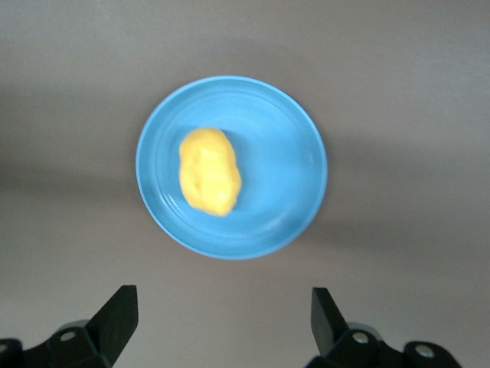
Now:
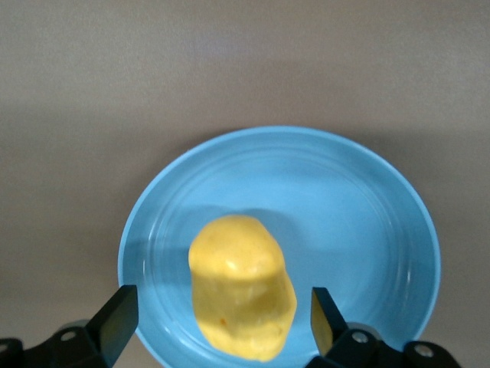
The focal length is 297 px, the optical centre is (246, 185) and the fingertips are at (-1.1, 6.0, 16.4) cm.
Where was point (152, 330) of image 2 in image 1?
[151, 198]
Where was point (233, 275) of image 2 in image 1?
[204, 154]
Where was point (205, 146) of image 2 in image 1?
[194, 84]
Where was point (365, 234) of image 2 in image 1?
[287, 147]
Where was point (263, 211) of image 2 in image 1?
[226, 131]
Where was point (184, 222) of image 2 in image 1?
[178, 135]
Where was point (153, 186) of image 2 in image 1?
[161, 108]
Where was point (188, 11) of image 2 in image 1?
[190, 4]
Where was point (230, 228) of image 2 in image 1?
[204, 131]
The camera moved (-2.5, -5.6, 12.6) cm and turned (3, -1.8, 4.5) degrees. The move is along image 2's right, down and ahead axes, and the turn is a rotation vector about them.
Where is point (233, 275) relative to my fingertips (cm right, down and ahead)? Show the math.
Match in image 1: (204, 154)
Lens distortion: small
Corrected for the turn = (204, 154) rotated by (-3, 1.8, -4.5) degrees = (212, 173)
Shift in y = 173 - 275 = -102 px
Pixels from centre = 173 - 185 = -12 px
Depth = (focal length * move down - pixels from centre * move ahead) / shift = (297 * (-5.6) - (-12) * 12.6) / (-102) = (-1663.2 - (-151.2)) / (-102) = -1512 / (-102) = 14.8 cm
Right of the camera = (x - centre x) * depth / focal length = (233 - 246) * 14.8 / 297 = -0.6 cm
Down from the camera = (y - centre y) * depth / focal length = (275 - 185) * 14.8 / 297 = 4.5 cm
Offset = (right, down, depth) - fingertips = (-0.6, 4.5, 14.8) - (-1.1, 6.0, 16.4) = (0.5, -1.5, -1.6) cm
Would closing now pinch that exact spot? maybe
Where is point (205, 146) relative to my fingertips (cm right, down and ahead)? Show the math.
Match in image 1: (194, 84)
Lens distortion: small
Corrected for the turn = (194, 84) rotated by (-3, 1.8, -4.5) degrees = (197, 105)
Shift in y = 105 - 146 = -41 px
Pixels from centre = 105 - 185 = -80 px
Depth = (focal length * move down - pixels from centre * move ahead) / shift = (297 * (-5.6) - (-80) * 12.6) / (-41) = (-1663.2 - (-1008)) / (-41) = -655.2 / (-41) = 16.0 cm
Right of the camera = (x - centre x) * depth / focal length = (205 - 246) * 16.0 / 297 = -2.2 cm
Down from the camera = (y - centre y) * depth / focal length = (146 - 185) * 16.0 / 297 = -2.1 cm
Offset = (right, down, depth) - fingertips = (-2.2, -2.1, 16.0) - (-1.1, 6.0, 16.4) = (-1.1, -8.1, -0.4) cm
Would closing now pinch that exact spot? no
